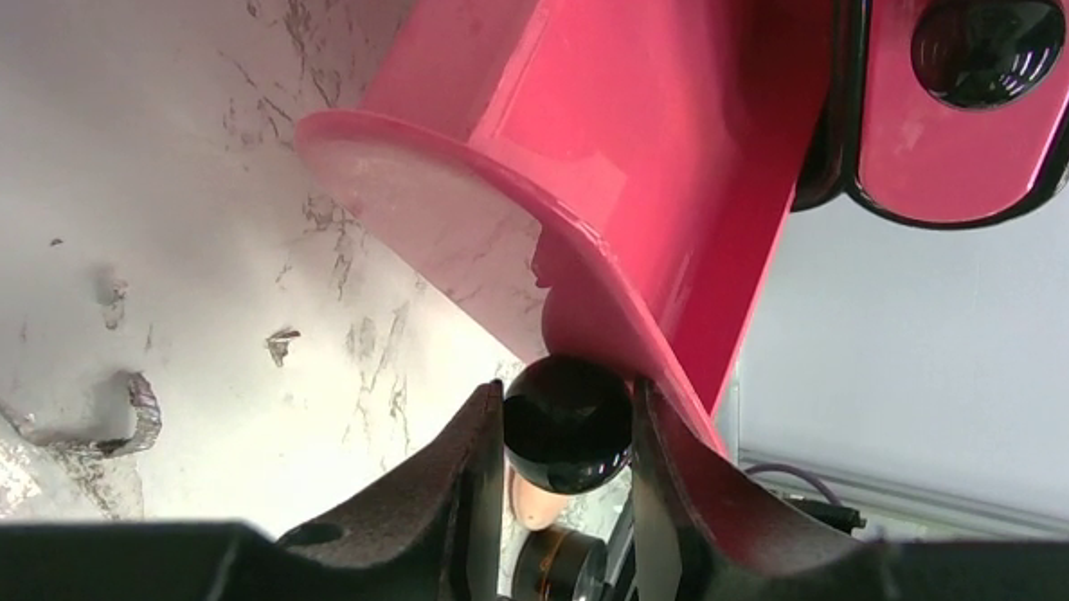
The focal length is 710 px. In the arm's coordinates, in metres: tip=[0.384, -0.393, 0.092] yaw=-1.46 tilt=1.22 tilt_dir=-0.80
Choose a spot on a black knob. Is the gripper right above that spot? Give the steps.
Black knob: at (988, 36)
Spot straight below the gripper: (285, 348)
Error right in the picture: about 0.057 m
Error up in the picture: about 0.073 m
Picture right, in the arm's axes = (cos(yaw), sin(yaw)) = (cos(-1.46), sin(-1.46)) = (0.111, -0.994)
Picture up, in the arm's axes = (-sin(yaw), cos(yaw)) = (0.994, 0.111)
Move = error right * picture right + error up * picture up = 0.057 * (0.111, -0.994) + 0.073 * (0.994, 0.111) = (0.079, -0.049) m
New position = tip + move = (0.384, -0.393) + (0.079, -0.049) = (0.463, -0.442) m
Distance to move = sqrt(0.079^2 + (-0.049)^2) = 0.093 m
Lined up (within 0.02 m)? 0.093 >= 0.02, so no
